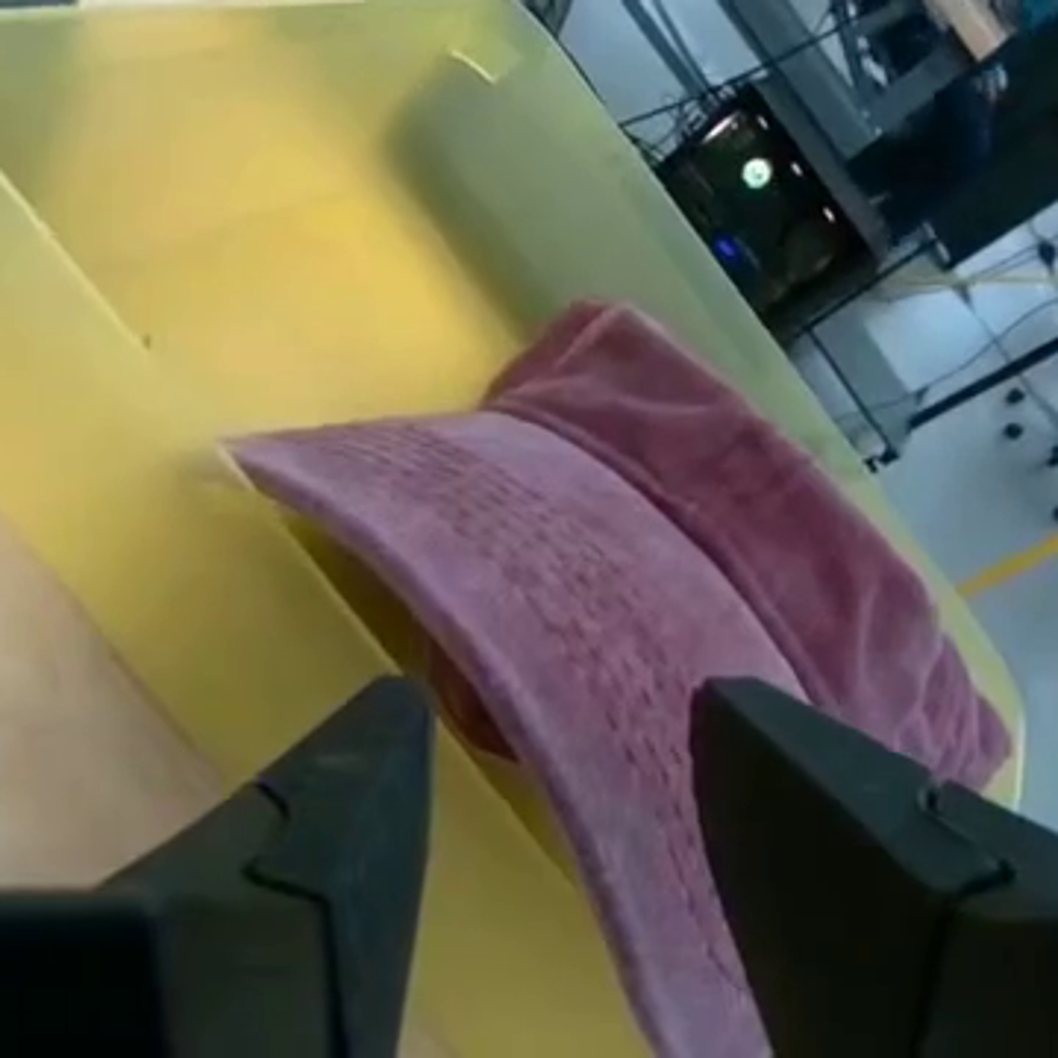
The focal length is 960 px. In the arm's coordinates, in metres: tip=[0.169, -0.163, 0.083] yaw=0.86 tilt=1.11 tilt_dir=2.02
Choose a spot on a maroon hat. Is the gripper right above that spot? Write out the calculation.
Maroon hat: pixel (700, 559)
Where the gripper would land: (203, 867)
Gap right in the image: about 0.049 m
Gap up in the image: about 0.045 m
Image right, in the arm's axes = (cos(yaw), sin(yaw)) = (cos(0.86), sin(0.86)) = (0.652, 0.758)
Image up, in the arm's axes = (-sin(yaw), cos(yaw)) = (-0.758, 0.652)
Move = gap right * image right + gap up * image up = 0.049 * (0.652, 0.758) + 0.045 * (-0.758, 0.652) = (-0.002, 0.066) m
Target = tip + move = (0.169, -0.163) + (-0.002, 0.066) = (0.167, -0.097) m
Distance to move = sqrt((-0.002)^2 + 0.066^2) = 0.066 m
Lined up (within 0.02 m)? 0.066 >= 0.02, so no
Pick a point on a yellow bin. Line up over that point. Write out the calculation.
Yellow bin: pixel (157, 295)
Where the gripper would land: (203, 867)
Gap right in the image: about -0.033 m
Gap up in the image: about 0.123 m
Image right, in the arm's axes = (cos(yaw), sin(yaw)) = (cos(0.86), sin(0.86)) = (0.652, 0.758)
Image up, in the arm's axes = (-sin(yaw), cos(yaw)) = (-0.758, 0.652)
Move = gap right * image right + gap up * image up = -0.033 * (0.652, 0.758) + 0.123 * (-0.758, 0.652) = (-0.115, 0.055) m
Target = tip + move = (0.169, -0.163) + (-0.115, 0.055) = (0.054, -0.108) m
Distance to move = sqrt((-0.115)^2 + 0.055^2) = 0.127 m
Lined up before moving (within 0.02 m)? 0.127 >= 0.02, so no
